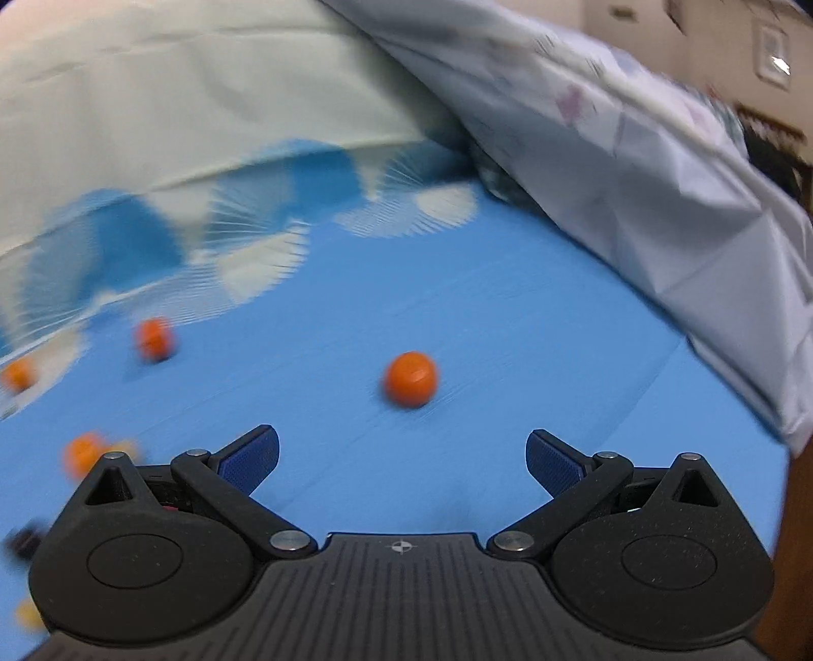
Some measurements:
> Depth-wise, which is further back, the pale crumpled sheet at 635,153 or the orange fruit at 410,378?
The pale crumpled sheet
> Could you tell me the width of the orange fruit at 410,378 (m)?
Around 0.038 m
